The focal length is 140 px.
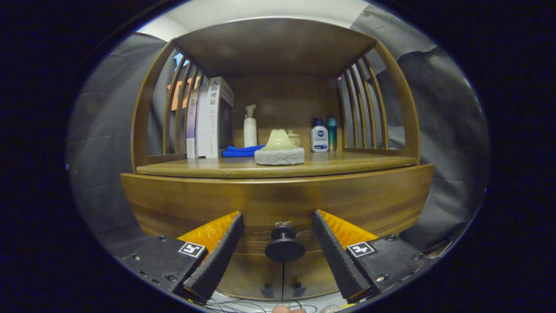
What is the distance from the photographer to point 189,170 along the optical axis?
16.1 cm

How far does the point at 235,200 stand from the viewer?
0.470ft

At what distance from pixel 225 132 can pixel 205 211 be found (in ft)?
1.05

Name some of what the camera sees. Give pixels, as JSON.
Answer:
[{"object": "wooden counter", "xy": [347, 164]}]

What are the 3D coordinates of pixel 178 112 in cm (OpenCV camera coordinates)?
(-26.9, -13.7, 30.0)

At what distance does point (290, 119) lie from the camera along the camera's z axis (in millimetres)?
515

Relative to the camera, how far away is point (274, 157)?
0.19 m

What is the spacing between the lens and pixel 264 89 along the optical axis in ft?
1.63

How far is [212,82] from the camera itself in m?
0.33

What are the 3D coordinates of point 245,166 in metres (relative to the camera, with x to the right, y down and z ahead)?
(-0.043, 0.015, 0.188)

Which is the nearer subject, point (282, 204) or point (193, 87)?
point (282, 204)

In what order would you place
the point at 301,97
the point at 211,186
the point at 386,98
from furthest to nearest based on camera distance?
the point at 386,98, the point at 301,97, the point at 211,186

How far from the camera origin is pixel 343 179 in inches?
5.72

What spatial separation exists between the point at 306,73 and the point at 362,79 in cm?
24.1

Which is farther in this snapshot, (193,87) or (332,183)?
(193,87)

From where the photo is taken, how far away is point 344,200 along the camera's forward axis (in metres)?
0.15

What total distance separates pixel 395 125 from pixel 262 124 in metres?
0.80

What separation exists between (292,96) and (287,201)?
484 millimetres
